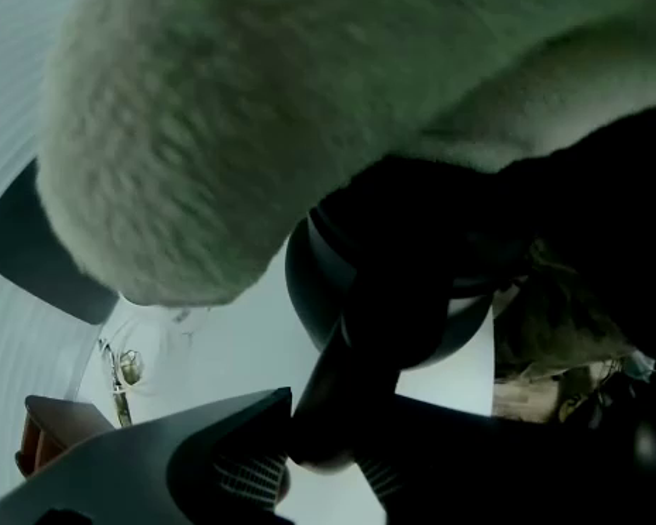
1. Estimate the distance from the camera to pixel (x=174, y=371).
8.6 inches.
2. Estimate the camera's range to pixel (x=119, y=299).
10.5 inches.
3. Give the depth of pixel (x=196, y=417) relative to the camera.
1.6 inches.
4. What is the depth value of pixel (x=275, y=305)?
10.8 inches.
